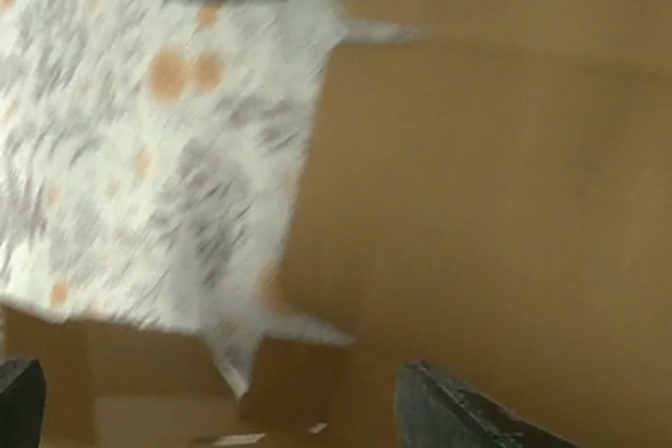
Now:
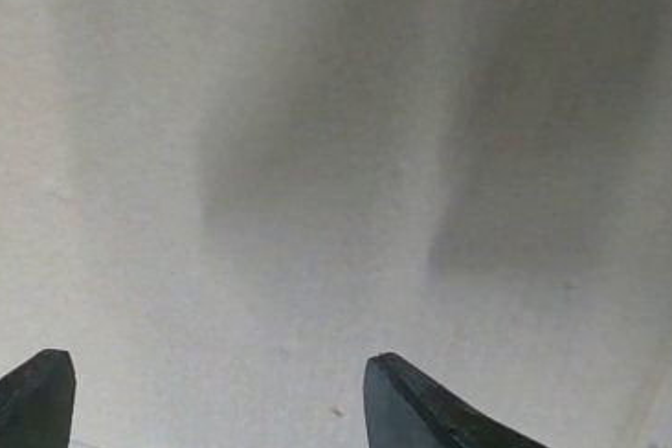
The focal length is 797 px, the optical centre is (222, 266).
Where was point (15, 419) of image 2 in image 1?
on the gripper
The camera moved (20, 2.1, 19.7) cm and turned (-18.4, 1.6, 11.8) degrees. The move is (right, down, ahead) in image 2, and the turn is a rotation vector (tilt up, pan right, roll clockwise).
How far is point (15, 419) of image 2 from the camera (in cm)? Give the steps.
Match in image 1: it moves with the camera, so can't triangulate
Depth ≈ 10.8 cm
